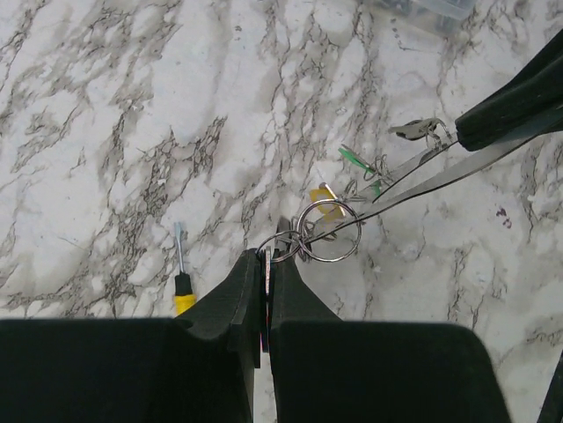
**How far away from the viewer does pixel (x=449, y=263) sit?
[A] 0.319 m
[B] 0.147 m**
A

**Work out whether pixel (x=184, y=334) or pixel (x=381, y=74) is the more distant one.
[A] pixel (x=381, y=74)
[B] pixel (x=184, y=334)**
A

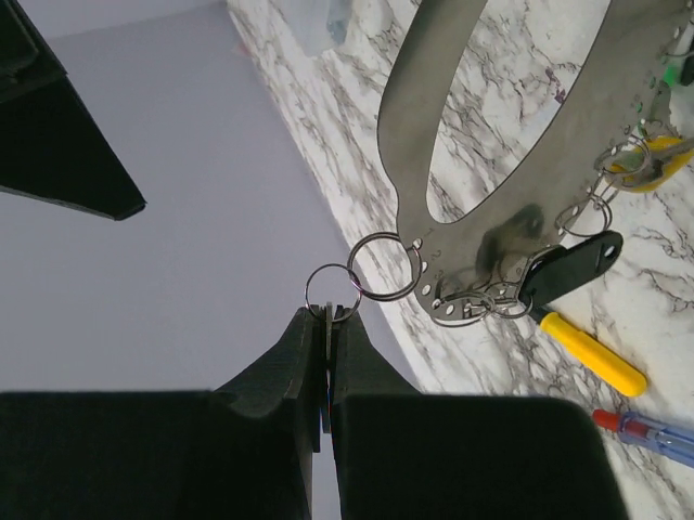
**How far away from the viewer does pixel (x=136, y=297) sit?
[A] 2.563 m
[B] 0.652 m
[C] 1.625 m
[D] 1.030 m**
B

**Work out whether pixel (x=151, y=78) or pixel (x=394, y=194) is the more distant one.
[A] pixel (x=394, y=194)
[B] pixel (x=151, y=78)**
B

